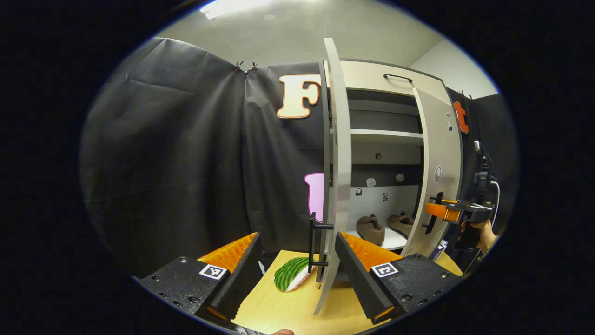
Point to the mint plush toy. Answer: Mint plush toy not found
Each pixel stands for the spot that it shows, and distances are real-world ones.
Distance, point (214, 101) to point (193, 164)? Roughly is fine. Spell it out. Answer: Thirteen inches
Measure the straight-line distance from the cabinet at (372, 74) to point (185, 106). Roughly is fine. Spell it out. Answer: Twenty-five inches
